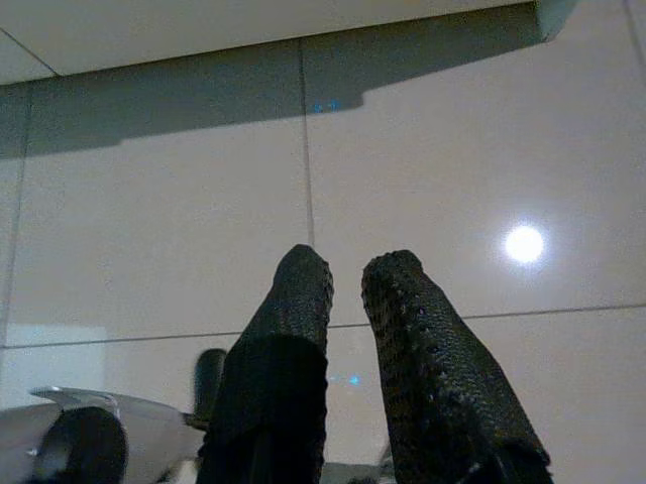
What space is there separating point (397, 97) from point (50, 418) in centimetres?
65.1

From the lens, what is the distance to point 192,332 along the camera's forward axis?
0.664 metres

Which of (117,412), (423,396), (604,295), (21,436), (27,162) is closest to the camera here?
(423,396)

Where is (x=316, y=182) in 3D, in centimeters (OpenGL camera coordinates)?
(-1.2, 9.4, -70.0)

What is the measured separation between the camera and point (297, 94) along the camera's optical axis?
73.9 centimetres

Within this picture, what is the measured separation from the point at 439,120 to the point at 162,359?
0.610 meters

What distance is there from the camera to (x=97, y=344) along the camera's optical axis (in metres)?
0.682

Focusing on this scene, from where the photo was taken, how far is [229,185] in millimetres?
721

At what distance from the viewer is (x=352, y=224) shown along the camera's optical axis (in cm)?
67.5

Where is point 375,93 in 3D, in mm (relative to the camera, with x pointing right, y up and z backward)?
(93, 254, -720)

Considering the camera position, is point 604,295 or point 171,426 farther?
point 604,295

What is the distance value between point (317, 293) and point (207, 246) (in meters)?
0.649

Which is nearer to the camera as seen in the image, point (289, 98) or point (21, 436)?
point (21, 436)

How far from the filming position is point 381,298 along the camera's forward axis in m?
0.085

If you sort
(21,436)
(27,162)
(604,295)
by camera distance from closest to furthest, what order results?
(21,436) < (604,295) < (27,162)

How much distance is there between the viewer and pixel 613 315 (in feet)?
1.976

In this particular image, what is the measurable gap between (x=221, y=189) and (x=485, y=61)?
0.513 m

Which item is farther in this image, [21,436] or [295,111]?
[295,111]

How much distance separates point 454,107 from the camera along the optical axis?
0.700m

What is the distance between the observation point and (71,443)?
0.981ft

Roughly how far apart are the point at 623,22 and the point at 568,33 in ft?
0.284

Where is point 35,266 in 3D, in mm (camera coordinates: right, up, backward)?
(-515, -53, -730)

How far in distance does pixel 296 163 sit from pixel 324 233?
136 mm
